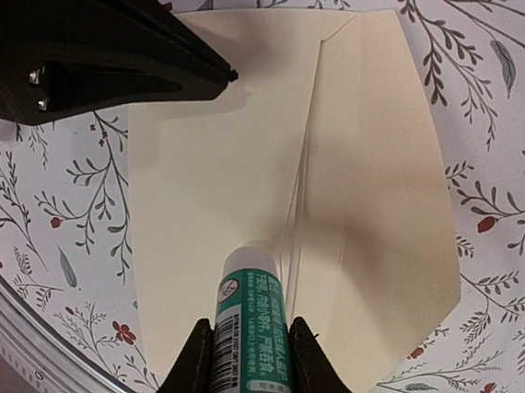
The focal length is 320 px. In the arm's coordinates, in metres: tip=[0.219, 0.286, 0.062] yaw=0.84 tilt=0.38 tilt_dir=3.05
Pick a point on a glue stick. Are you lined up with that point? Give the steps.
Glue stick: pixel (250, 340)
Where the gripper would land: (276, 263)
Gap right in the image ≈ 0.004 m
Gap up in the image ≈ 0.012 m, ignoring height (the point only appears below the landing spot because of the viewpoint)
Image right, in the arm's axes = (cos(yaw), sin(yaw)) = (cos(0.84), sin(0.84)) = (0.667, 0.745)
Image up, in the arm's axes = (-sin(yaw), cos(yaw)) = (-0.745, 0.667)
Move = gap right × image right + gap up × image up = 0.004 × (0.667, 0.745) + 0.012 × (-0.745, 0.667) = (-0.006, 0.011) m
New position = tip + move = (0.219, 0.286) + (-0.006, 0.011) = (0.213, 0.297) m
Length of the move = √((-0.006)² + 0.011²) = 0.013 m
Lined up (within 0.02 m)? 0.013 < 0.02, so yes
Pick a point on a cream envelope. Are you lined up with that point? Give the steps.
Cream envelope: pixel (224, 176)
Where the gripper would land: (276, 263)
Gap right in the image ≈ -0.025 m
Gap up in the image ≈ 0.042 m
Image right, in the arm's axes = (cos(yaw), sin(yaw)) = (cos(0.84), sin(0.84)) = (0.667, 0.745)
Image up, in the arm's axes = (-sin(yaw), cos(yaw)) = (-0.745, 0.667)
Move = gap right × image right + gap up × image up = -0.025 × (0.667, 0.745) + 0.042 × (-0.745, 0.667) = (-0.048, 0.009) m
New position = tip + move = (0.219, 0.286) + (-0.048, 0.009) = (0.171, 0.295) m
Length of the move = √((-0.048)² + 0.009²) = 0.049 m
Lined up (within 0.02 m)? 0.049 ≥ 0.02, so no
